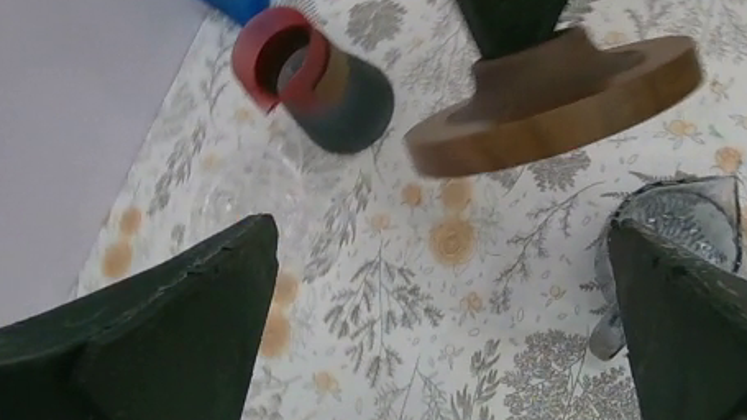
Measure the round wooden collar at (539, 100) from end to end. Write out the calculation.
Physical span ≈ 9.4 cm
Endpoints: (410, 148), (693, 44)
Apparent span = sqrt((693 - 410)^2 + (148 - 44)^2) = 302 px
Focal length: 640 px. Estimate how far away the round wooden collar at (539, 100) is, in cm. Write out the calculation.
Depth = focal length * physical span / apparent span = 640 * 9.4 / 302 = 19.9 cm
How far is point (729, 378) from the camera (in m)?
0.087
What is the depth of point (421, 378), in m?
0.500
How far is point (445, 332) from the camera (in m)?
0.504
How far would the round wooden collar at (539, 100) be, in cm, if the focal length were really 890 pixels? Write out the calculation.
Depth = focal length * physical span / apparent span = 890 * 9.4 / 302 = 27.7 cm
